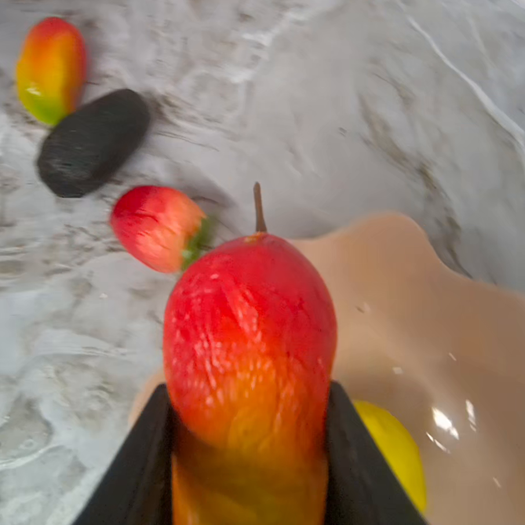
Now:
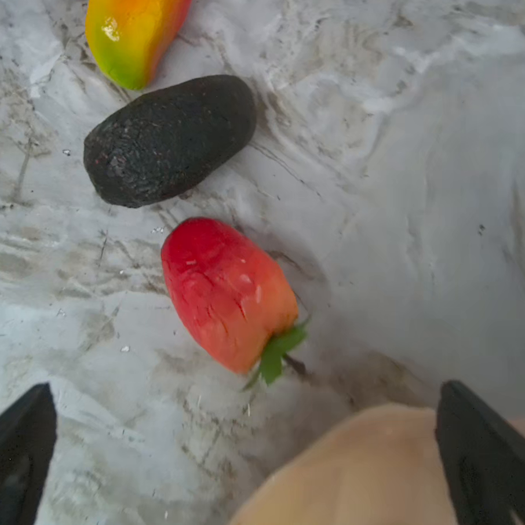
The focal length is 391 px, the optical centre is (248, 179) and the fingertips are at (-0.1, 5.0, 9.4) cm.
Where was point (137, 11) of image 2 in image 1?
[46, 70]
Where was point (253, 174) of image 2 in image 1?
[164, 151]
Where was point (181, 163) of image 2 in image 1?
[99, 149]
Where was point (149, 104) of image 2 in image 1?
[68, 121]
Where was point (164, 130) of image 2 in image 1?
[80, 132]
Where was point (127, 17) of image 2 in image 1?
[41, 76]
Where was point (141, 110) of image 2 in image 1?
[61, 126]
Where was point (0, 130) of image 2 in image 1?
out of view
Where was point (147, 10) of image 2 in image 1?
[52, 67]
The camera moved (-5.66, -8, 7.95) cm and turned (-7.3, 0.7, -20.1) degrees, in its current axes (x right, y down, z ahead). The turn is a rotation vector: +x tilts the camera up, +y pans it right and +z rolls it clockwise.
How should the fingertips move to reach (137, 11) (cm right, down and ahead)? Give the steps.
Same point in image 1: (46, 70)
Lens distortion: small
With the camera's turn undone = (46, 70) rotated by (7.3, -0.7, 20.1) degrees = (90, -55)
Shift in y = -55 - 11 = -66 px
Pixels from centre = -55 - 179 = -234 px
Depth = (focal length * move down - pixels from centre * move ahead) / shift = (391 * (-8) - (-234) * 7.95) / (-66) = (-3128 - (-1860.3)) / (-66) = -1267.7 / (-66) = 19.2 cm
Right of the camera ~ -5.4 cm
Down from the camera ~ -7.7 cm
Offset = (right, down, depth) - fingertips = (-5.4, -7.7, 19.2) - (-0.1, 5.0, 9.4) = (-5.3, -12.7, 9.8) cm
Is that point where the fingertips would close? no
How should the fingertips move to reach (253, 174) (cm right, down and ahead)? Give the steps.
Same point in image 1: (164, 151)
Lens distortion: small
With the camera's turn undone = (164, 151) rotated by (7.3, -0.7, 20.1) degrees = (181, 72)
Shift in y = 72 - 174 = -102 px
Pixels from centre = 72 - 179 = -107 px
Depth = (focal length * move down - pixels from centre * move ahead) / shift = (391 * (-8) - (-107) * 7.95) / (-102) = (-3128 - (-850.65)) / (-102) = -2277.35 / (-102) = 22.3 cm
Right of the camera = (x - centre x) * depth / focal length = (253 - 248) * 22.3 / 391 = 0.3 cm
Down from the camera = (y - centre y) * depth / focal length = (174 - 179) * 22.3 / 391 = -0.3 cm
Offset = (right, down, depth) - fingertips = (0.3, -0.3, 22.3) - (-0.1, 5.0, 9.4) = (0.4, -5.3, 12.9) cm
Is that point where the fingertips would close? no
